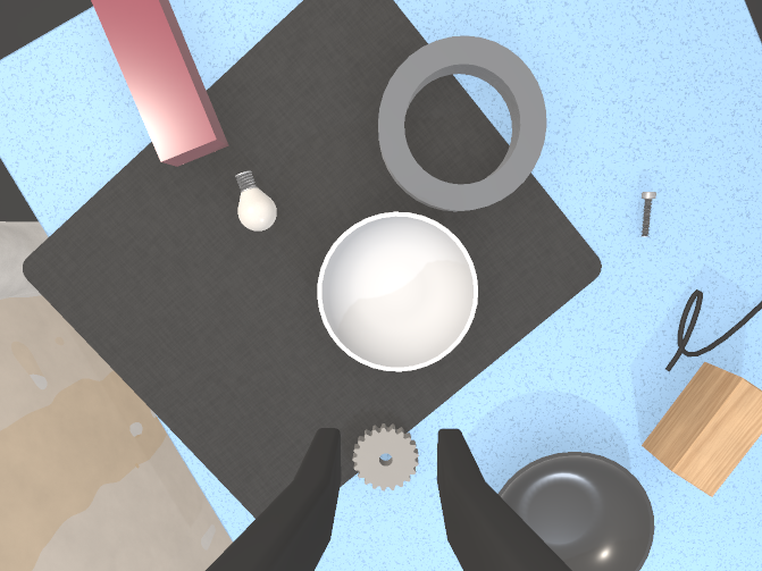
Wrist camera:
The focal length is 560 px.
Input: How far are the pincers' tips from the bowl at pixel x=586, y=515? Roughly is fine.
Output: ~34 centimetres
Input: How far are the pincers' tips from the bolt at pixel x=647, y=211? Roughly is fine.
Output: ~32 centimetres
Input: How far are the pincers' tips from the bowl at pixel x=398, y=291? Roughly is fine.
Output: ~26 centimetres
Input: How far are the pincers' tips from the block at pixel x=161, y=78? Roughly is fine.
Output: ~31 centimetres
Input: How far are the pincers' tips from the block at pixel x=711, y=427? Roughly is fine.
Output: ~32 centimetres
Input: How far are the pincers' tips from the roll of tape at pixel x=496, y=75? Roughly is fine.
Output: ~29 centimetres
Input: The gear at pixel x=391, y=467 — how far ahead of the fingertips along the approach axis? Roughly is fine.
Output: ~25 centimetres
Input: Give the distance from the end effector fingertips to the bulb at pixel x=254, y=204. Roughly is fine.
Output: ~26 centimetres
